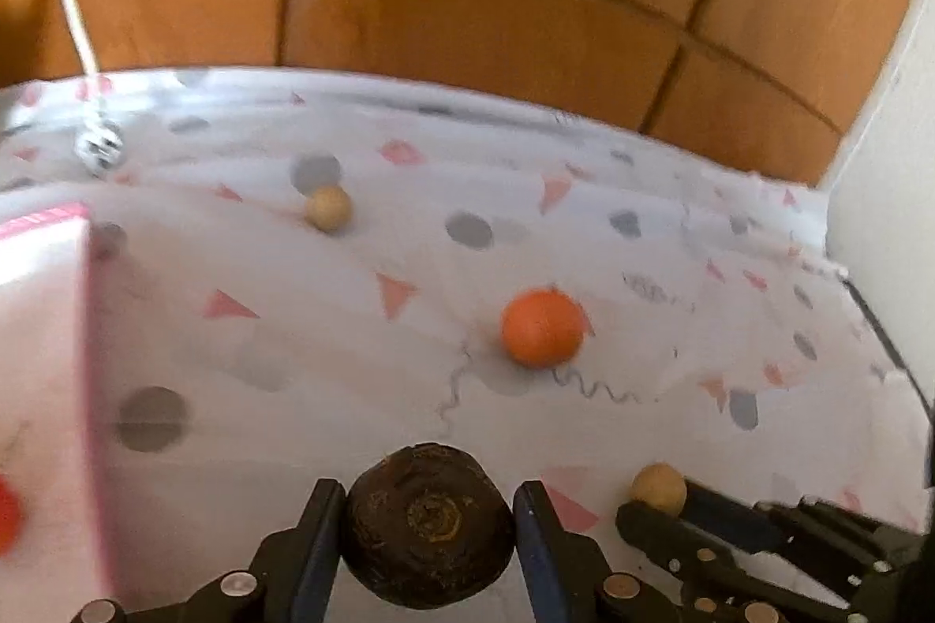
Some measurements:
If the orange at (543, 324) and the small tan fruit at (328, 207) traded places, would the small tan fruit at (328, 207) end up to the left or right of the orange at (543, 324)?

Right.

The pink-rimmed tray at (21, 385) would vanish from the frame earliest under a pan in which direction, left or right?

Right.

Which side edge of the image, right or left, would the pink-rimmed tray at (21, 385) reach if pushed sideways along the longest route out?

Right.

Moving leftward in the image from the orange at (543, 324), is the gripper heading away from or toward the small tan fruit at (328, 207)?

Toward.

